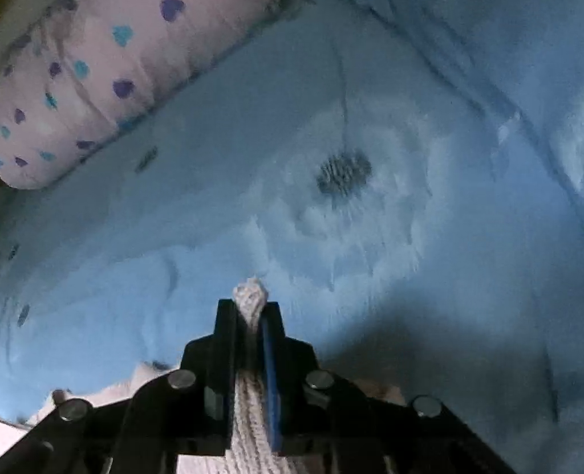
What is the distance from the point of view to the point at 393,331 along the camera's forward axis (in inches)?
7.09

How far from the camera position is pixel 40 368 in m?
0.356

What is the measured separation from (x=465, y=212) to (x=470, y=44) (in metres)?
0.138

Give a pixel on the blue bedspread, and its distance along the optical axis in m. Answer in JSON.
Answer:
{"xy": [429, 117], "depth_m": 0.234}

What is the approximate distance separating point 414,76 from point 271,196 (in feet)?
0.543

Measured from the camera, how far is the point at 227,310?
11.3cm

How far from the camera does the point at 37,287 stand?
49.1 cm

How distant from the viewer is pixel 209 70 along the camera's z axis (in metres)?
0.570

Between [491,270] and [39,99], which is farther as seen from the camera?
[39,99]

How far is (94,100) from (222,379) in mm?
666

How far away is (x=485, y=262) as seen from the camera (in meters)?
0.169

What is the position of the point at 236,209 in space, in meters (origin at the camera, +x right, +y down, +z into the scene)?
(-0.050, -0.025, 0.313)

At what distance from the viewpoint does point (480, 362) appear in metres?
0.146

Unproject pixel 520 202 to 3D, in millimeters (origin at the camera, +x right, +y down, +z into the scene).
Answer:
(131, -17, 167)

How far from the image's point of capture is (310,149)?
0.298 meters

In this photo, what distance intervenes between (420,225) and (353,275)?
5.1cm

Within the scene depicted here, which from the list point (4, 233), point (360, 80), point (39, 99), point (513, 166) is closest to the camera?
point (513, 166)

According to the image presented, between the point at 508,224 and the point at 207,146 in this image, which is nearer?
the point at 508,224
